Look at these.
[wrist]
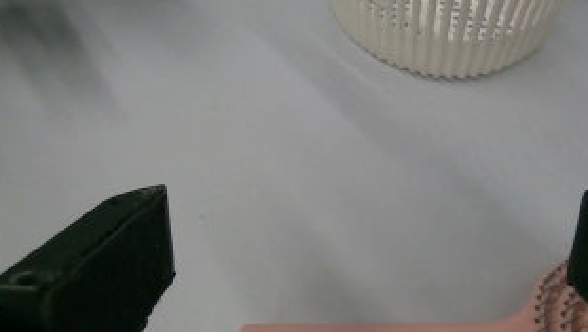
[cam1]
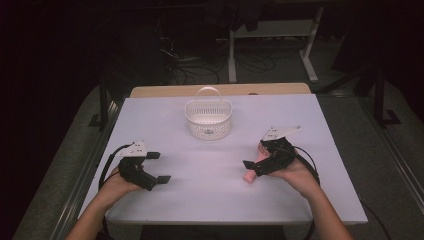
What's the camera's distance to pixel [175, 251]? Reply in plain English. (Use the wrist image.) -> Pixel [175, 251] sits 20.2 cm from the camera.
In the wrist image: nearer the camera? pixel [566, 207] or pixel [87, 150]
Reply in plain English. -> Of the two, pixel [566, 207] and pixel [87, 150], the one nearest the camera is pixel [566, 207].
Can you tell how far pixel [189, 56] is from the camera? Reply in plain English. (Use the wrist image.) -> From the lens, pixel [189, 56] is about 28.8 cm away.
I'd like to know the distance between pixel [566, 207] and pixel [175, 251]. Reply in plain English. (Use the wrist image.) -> The distance separating pixel [566, 207] and pixel [175, 251] is roughly 18.6 cm.
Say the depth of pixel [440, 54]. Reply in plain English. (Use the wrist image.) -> The z-distance from the camera to pixel [440, 54] is 22.0 cm.
